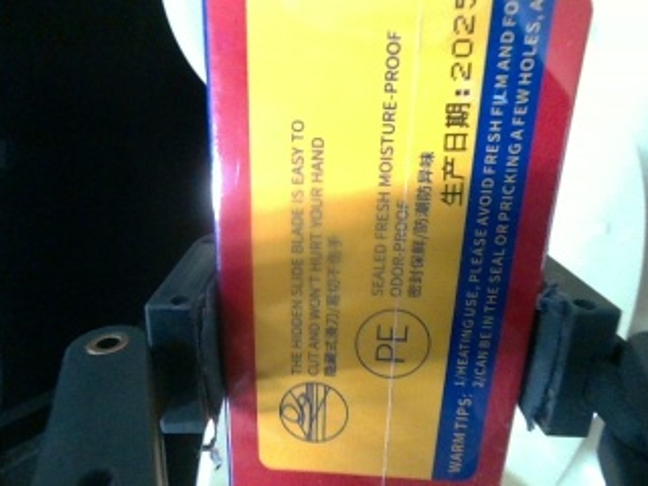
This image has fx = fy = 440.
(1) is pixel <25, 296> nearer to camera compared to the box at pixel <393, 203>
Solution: no
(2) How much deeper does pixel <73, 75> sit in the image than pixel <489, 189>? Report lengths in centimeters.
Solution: I'd say 64.8 cm.
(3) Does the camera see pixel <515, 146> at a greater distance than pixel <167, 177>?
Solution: no
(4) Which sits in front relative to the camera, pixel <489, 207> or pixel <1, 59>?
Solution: That would be pixel <489, 207>.
